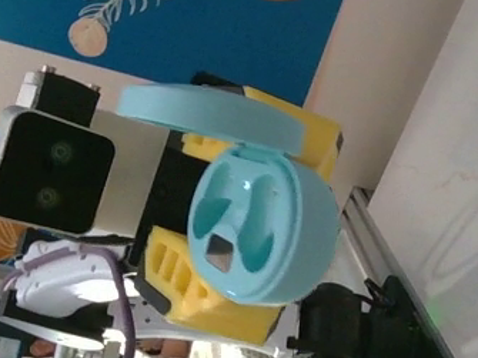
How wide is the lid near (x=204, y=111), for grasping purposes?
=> 11 millimeters
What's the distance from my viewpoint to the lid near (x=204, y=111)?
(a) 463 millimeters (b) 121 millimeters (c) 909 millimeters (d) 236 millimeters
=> (b) 121 millimeters
